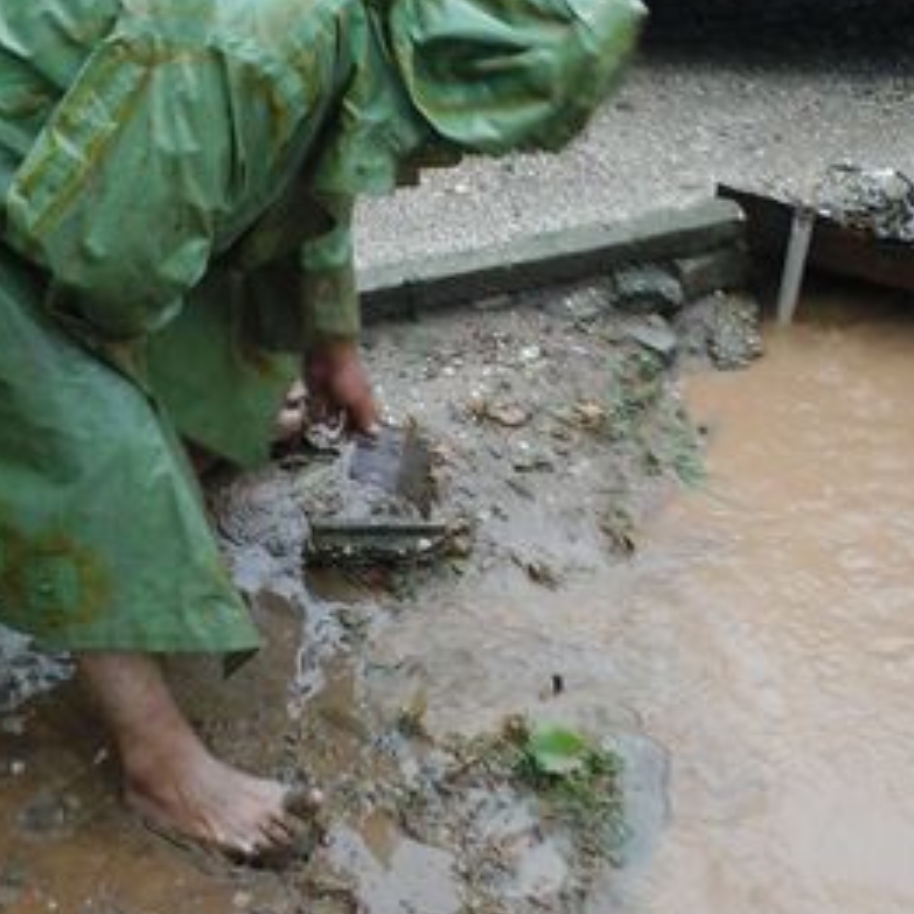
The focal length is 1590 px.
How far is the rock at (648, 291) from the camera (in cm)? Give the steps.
Edges: (611, 282), (684, 295)
True size ≈ 20.8 cm
Size in the image = √((684 - 611)² + (295 - 282)²) = 74 px
Distance from the camera = focal length · true size / size in the image = 1590 · 20.8 / 74 = 446.9 cm
